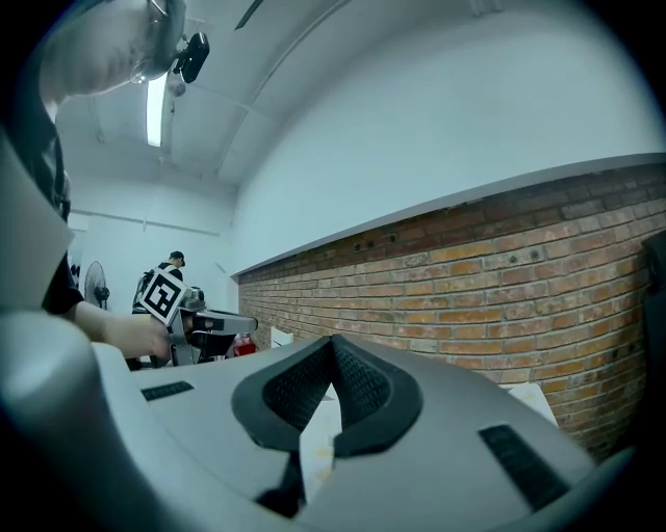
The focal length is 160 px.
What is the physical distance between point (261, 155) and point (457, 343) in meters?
2.71

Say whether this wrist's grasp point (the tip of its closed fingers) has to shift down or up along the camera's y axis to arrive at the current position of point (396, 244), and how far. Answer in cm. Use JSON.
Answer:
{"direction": "up", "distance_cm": 12.5}

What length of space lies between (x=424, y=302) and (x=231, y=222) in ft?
9.76

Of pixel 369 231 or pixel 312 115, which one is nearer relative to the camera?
pixel 369 231

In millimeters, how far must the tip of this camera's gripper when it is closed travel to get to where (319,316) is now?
894

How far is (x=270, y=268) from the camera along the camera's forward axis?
1.51 metres

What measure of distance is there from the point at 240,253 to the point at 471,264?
221.8 cm

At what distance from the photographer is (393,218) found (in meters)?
0.60

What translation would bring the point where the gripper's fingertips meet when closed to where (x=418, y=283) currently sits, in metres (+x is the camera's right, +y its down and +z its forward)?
(0.337, 0.035, 0.476)

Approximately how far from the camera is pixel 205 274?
6.705 feet

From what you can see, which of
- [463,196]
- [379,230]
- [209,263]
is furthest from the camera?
[209,263]

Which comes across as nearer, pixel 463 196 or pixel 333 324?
pixel 463 196

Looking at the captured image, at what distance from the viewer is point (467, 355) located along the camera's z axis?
0.41 m

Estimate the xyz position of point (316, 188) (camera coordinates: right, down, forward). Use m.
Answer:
(-0.111, -0.427, 0.874)

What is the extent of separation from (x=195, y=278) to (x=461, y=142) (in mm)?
3070

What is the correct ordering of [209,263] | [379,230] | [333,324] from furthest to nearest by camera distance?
1. [209,263]
2. [333,324]
3. [379,230]

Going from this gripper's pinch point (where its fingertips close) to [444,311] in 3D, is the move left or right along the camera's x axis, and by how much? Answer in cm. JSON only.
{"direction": "right", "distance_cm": 41.0}

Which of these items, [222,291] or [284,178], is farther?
[222,291]

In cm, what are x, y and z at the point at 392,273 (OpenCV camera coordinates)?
(24.9, 5.5, 66.5)

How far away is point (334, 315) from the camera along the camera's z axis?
86.5 cm

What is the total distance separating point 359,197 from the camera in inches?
25.91

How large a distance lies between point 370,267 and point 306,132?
3.971ft

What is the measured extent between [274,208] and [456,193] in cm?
127.3

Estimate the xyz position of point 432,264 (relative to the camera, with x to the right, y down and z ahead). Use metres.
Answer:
(0.374, 0.013, 0.556)

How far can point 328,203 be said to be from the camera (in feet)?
2.60

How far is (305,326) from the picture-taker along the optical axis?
3.391 feet

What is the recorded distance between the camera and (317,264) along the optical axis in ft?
3.29
